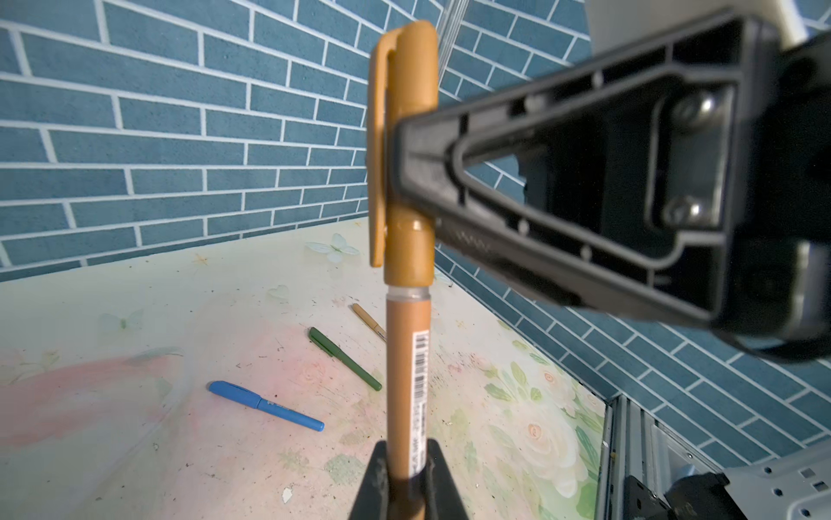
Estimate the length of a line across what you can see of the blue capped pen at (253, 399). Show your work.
Actual size ≈ 14.4 cm
Edges: (209, 383), (324, 426)
Apparent size = √((324 - 209)² + (426 - 383)²) = 123 px
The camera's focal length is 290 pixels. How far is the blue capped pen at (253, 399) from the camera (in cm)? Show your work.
Depth = focal length · actual size / apparent size = 290 · 14.4 / 123 = 34.0 cm
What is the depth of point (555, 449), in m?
0.475
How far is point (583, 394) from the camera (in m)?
0.604
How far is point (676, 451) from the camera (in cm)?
58.0
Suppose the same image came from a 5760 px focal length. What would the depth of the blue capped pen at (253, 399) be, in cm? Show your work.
Depth = focal length · actual size / apparent size = 5760 · 14.4 / 123 = 674.3 cm
